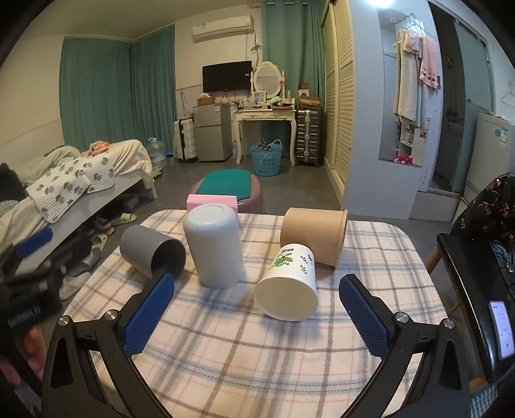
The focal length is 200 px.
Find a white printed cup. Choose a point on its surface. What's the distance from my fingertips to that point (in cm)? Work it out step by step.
Where the fingertips would meet: at (259, 270), depth ≈ 12.9 cm
White printed cup: at (285, 294), depth ≈ 19.2 cm
Ahead = object depth - fingertip depth = 19.2 - 12.9 = 6.3 cm
Right of the fingertips ≈ 2.8 cm
Down from the fingertips ≈ 4.4 cm
Straight-line distance = sqrt(ahead^2 + right^2 + down^2) = sqrt(6.3^2 + 2.8^2 + 4.4^2) = 8.2 cm
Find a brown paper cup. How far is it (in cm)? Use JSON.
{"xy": [319, 230], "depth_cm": 25.3}
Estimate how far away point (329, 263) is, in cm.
25.7
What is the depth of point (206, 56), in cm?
216.6
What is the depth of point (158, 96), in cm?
265.4
